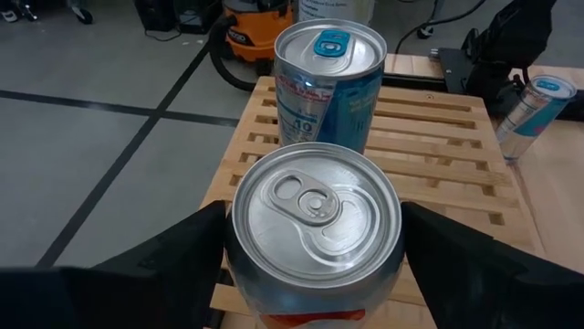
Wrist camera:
The camera sees the can seen at [315, 238] at a depth of 9.1 centimetres.
Measured left/right from the fingertips, the can seen at [315, 238] sits 0.3 centimetres to the left.
